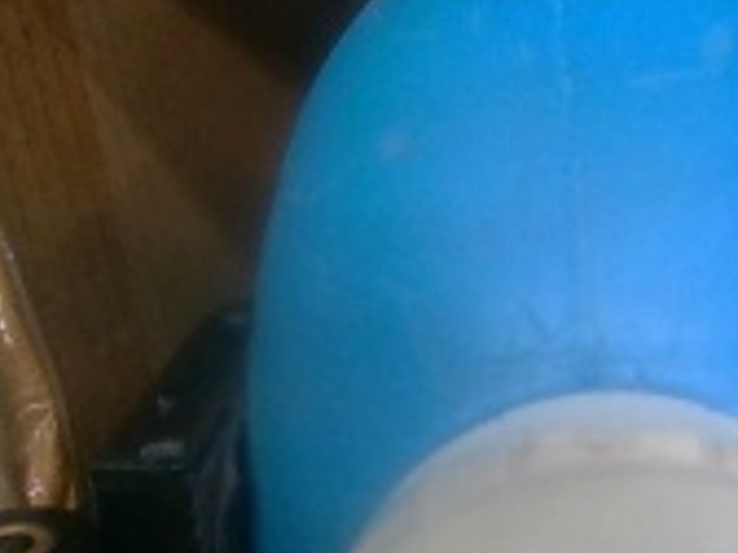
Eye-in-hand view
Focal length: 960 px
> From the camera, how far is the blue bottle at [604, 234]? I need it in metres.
~0.072 m
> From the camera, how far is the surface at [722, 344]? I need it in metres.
~0.068 m
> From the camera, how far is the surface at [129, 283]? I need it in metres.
~0.085 m
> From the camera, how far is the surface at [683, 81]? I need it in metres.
~0.076 m
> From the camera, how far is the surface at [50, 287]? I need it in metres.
~0.091 m
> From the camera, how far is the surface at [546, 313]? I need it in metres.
~0.070 m
